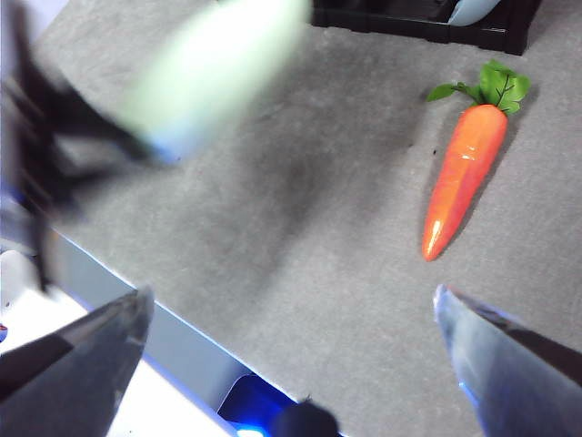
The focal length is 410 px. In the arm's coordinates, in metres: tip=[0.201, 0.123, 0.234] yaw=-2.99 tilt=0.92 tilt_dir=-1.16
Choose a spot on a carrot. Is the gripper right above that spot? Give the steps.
Carrot: at (476, 143)
Going straight down, the gripper lands at: (385, 383)
Error right in the picture ≈ 0.095 m
Error up in the picture ≈ 0.175 m
Picture right, in the arm's axes = (cos(yaw), sin(yaw)) = (cos(-2.99), sin(-2.99)) = (-0.989, -0.151)
Picture up, in the arm's axes = (-sin(yaw), cos(yaw)) = (0.151, -0.989)
Move = error right * picture right + error up * picture up = 0.095 * (-0.989, -0.151) + 0.175 * (0.151, -0.989) = (-0.068, -0.187) m
New position = tip + move = (0.201, 0.123) + (-0.068, -0.187) = (0.133, -0.064) m
Distance to move = sqrt((-0.068)^2 + (-0.187)^2) = 0.199 m
Lined up (within 0.02 m)? 0.199 >= 0.02, so no
